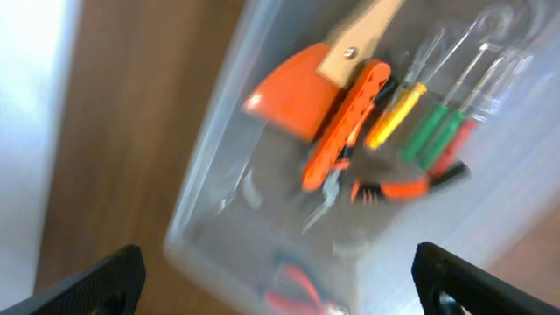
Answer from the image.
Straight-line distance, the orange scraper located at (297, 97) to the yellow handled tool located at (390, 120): 0.085 metres.
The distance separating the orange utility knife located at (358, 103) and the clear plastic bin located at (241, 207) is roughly 0.188 metres.
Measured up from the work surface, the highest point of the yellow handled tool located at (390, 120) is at 0.022 metres.
